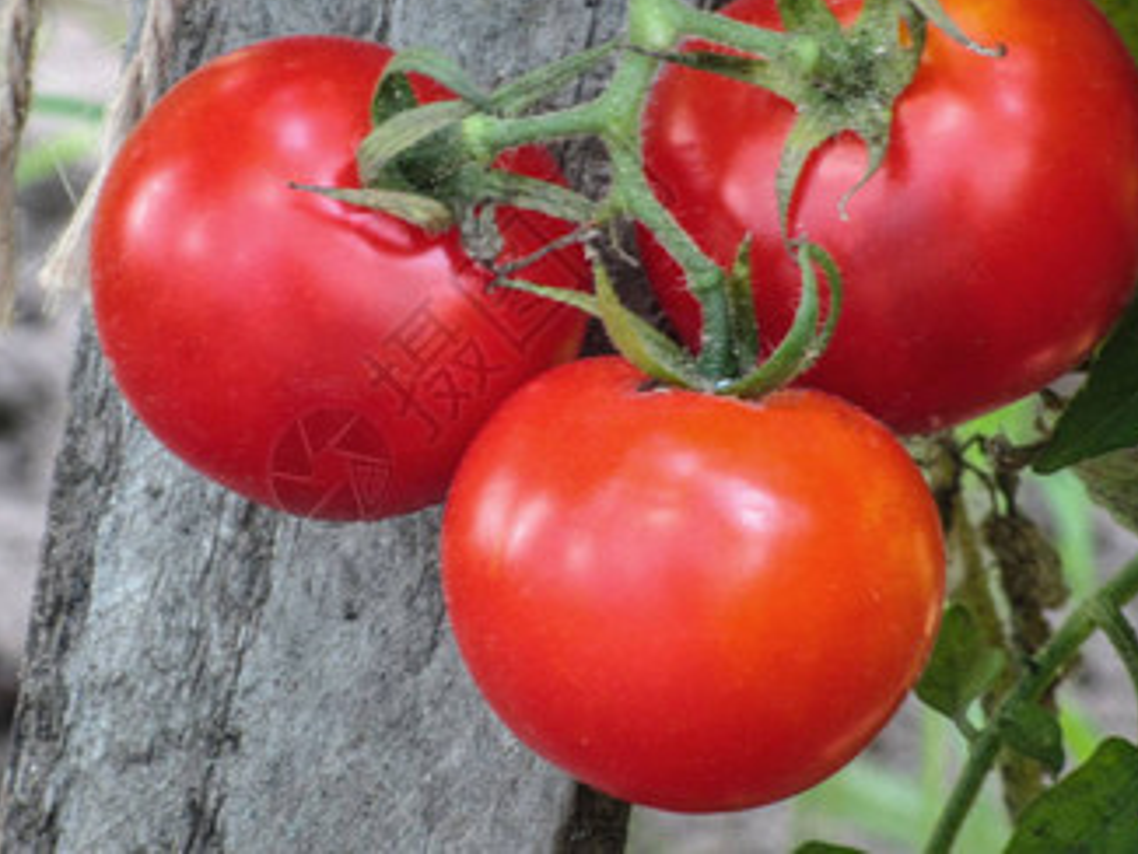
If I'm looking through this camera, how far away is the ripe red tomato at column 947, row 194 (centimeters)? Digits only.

43.4

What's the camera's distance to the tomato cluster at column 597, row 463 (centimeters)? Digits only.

41.8

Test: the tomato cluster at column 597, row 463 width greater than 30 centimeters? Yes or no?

no

